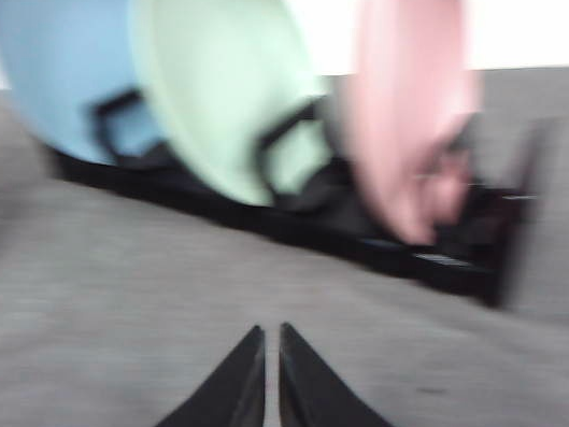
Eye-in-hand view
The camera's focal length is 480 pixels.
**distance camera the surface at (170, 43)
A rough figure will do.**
328 millimetres.

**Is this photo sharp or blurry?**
Blurry

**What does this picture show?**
A blurry view of blue, green and pink plates standing upright in a black rack on a grey surface, with dark gripper fingertips at the bottom edge.

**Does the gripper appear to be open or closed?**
Nearly closed

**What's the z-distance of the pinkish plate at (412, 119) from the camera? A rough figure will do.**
Maybe 346 millimetres.

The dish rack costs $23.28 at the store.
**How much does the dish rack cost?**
$23.28

